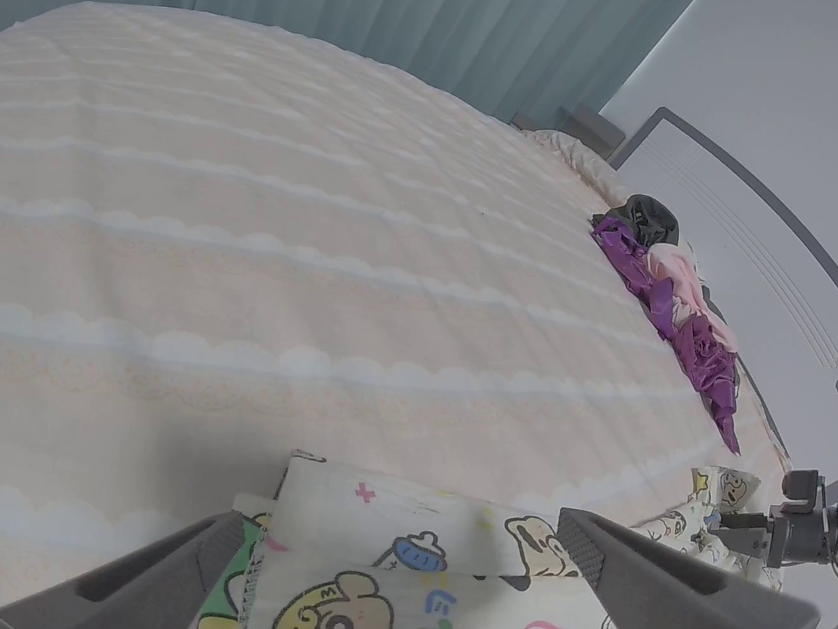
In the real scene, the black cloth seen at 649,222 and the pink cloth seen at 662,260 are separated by 139 millimetres, point to point.
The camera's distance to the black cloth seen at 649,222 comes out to 577 millimetres.
